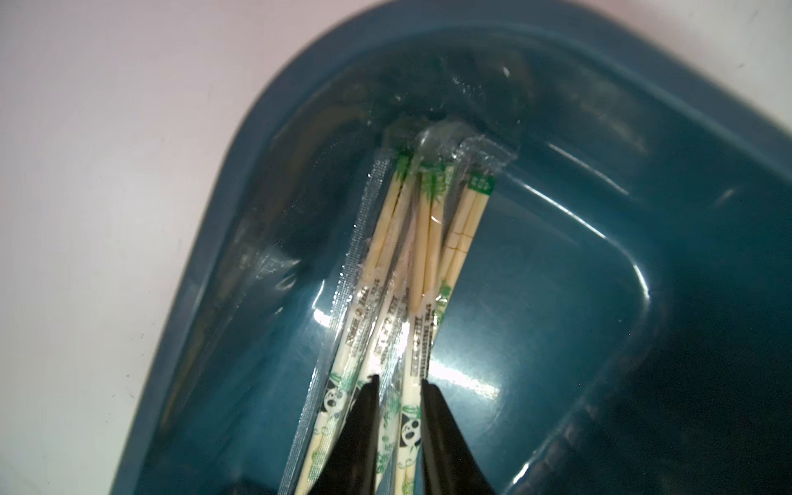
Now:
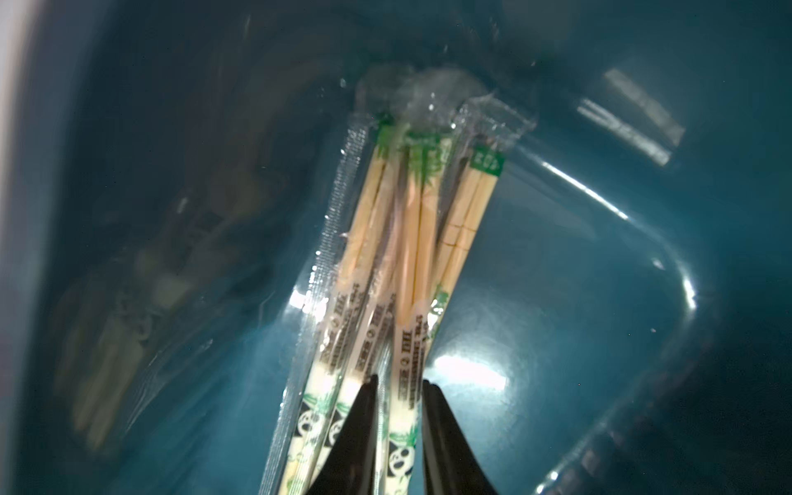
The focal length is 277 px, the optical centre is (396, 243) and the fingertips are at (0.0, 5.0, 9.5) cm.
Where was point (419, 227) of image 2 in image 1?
[428, 233]
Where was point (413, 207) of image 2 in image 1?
[424, 218]
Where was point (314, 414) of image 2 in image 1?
[338, 391]
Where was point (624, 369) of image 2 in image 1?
[596, 352]
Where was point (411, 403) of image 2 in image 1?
[421, 379]
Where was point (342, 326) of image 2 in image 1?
[364, 315]
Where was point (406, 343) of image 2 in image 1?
[418, 327]
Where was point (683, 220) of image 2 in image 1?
[635, 230]
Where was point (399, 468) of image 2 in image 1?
[410, 438]
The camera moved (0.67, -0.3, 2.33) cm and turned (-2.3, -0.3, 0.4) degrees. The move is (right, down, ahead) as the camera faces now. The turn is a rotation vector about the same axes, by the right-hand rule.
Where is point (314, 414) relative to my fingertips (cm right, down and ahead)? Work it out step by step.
Match in image 1: (338, 391)
Lens distortion: small
Without the rotation = (338, 391) rotated by (2.3, 0.3, -0.4) degrees = (342, 377)
Disparity in y = 377 - 414 = -37 px
Pixels from centre = 377 - 243 = 134 px
Depth = (focal length * move down - pixels from centre * move ahead) / disparity = (277 * (-0.3) - 134 * 2.33) / (-37) = (-83.1 - 312.22) / (-37) = -395.32 / (-37) = 10.7 cm
Right of the camera ~ -3.1 cm
Down from the camera ~ 6.2 cm
Offset = (right, down, depth) - fingertips = (-3.1, 6.2, 10.7) - (0.0, 5.0, 9.5) = (-3.1, 1.2, 1.2) cm
Is that point where the fingertips would close? maybe
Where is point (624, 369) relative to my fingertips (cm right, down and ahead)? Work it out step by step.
Match in image 1: (596, 352)
Lens distortion: small
Without the rotation = (596, 352) rotated by (2.3, 0.3, -0.4) degrees = (596, 338)
Disparity in y = 338 - 369 = -31 px
Pixels from centre = 338 - 243 = 95 px
Depth = (focal length * move down - pixels from centre * move ahead) / disparity = (277 * (-0.3) - 95 * 2.33) / (-31) = (-83.1 - 221.35) / (-31) = -304.45 / (-31) = 9.8 cm
Right of the camera ~ 8.1 cm
Down from the camera ~ 4.2 cm
Offset = (right, down, depth) - fingertips = (8.1, 4.2, 9.8) - (0.0, 5.0, 9.5) = (8.1, -0.8, 0.3) cm
Is that point where the fingertips would close? no
